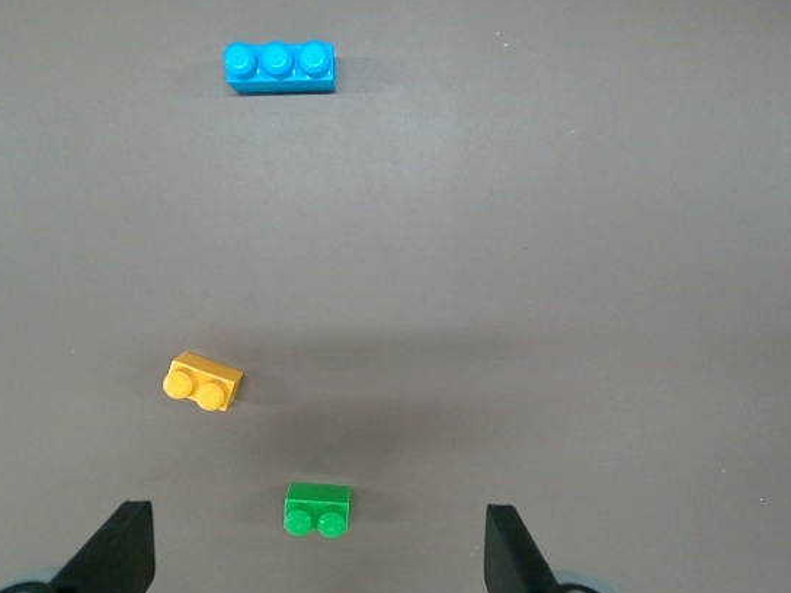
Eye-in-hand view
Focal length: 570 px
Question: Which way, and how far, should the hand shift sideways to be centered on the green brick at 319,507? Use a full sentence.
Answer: The horizontal offset in the image from the tool tip to the green brick at 319,507 is 0.028m left.

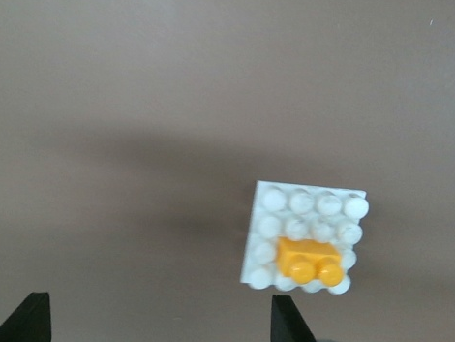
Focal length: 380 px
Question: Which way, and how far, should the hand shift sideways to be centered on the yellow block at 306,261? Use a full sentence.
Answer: The horizontal offset in the image from the tool tip to the yellow block at 306,261 is 0.138m right.

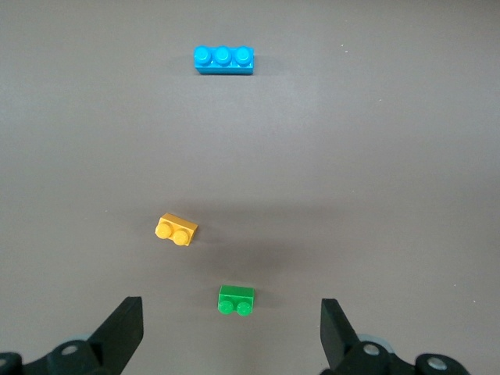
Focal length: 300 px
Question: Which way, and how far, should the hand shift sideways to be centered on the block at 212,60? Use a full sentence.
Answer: The horizontal offset in the image from the tool tip to the block at 212,60 is 0.053m left.

